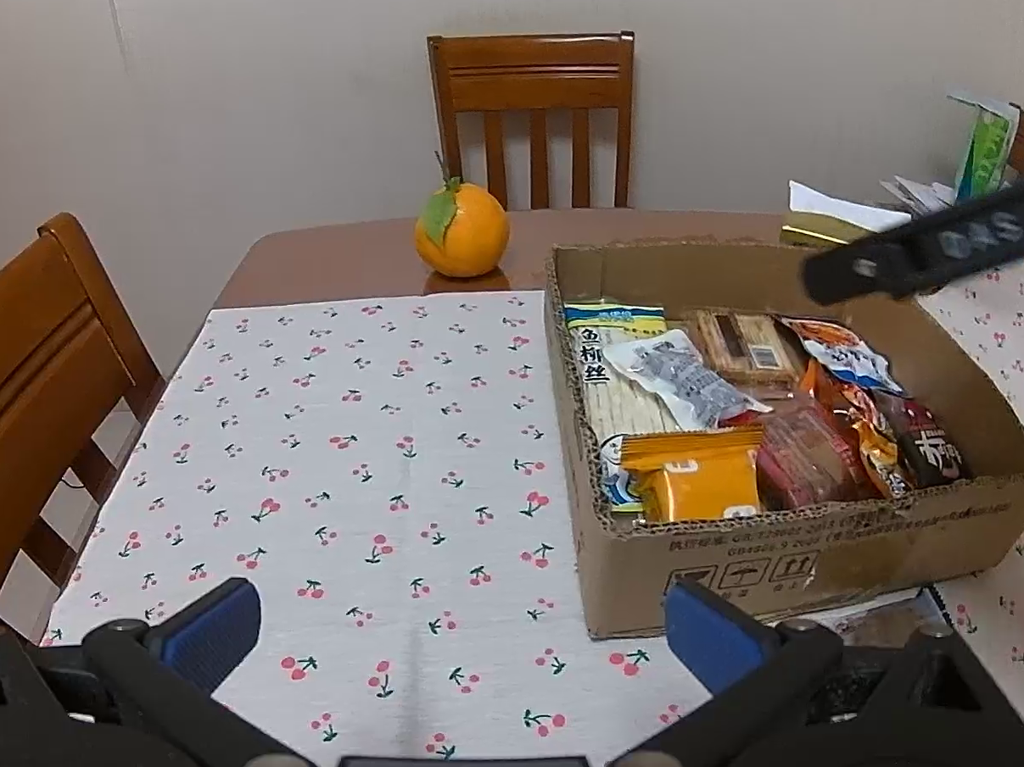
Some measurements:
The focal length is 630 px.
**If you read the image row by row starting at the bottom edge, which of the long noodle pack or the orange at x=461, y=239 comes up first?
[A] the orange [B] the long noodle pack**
[B]

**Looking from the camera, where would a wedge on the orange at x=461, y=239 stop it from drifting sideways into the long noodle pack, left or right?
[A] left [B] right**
[B]

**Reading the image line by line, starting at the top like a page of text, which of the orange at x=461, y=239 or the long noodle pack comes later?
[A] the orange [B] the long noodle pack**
[B]

